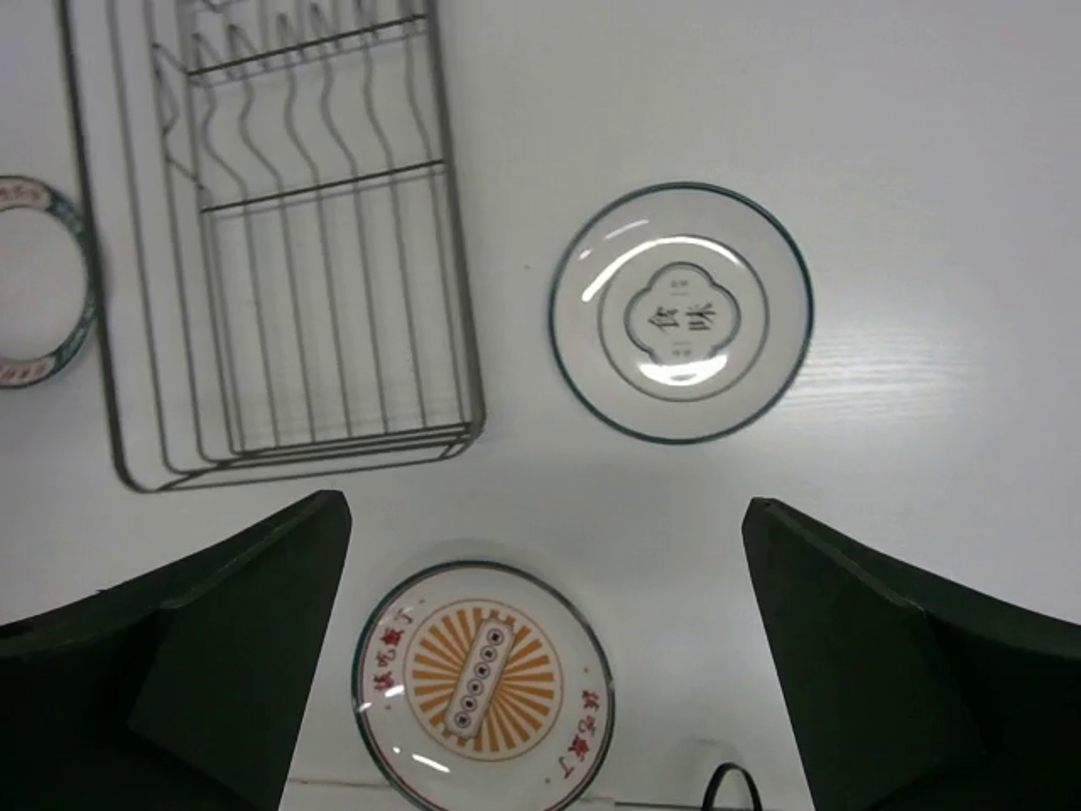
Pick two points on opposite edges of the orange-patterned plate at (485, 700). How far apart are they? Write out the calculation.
True span: about 19.8 cm
Edges: (353, 685), (612, 685)
Apparent span = 612 - 353 = 259 px
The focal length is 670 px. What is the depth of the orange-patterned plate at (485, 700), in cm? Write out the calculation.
Distance = focal length * true span / apparent span = 670 * 19.8 / 259 = 51.2 cm
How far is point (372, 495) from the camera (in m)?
0.51
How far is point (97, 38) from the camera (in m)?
0.54
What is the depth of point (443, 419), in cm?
49.9
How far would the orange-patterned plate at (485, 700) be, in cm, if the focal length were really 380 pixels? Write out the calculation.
Distance = focal length * true span / apparent span = 380 * 19.8 / 259 = 29.1 cm
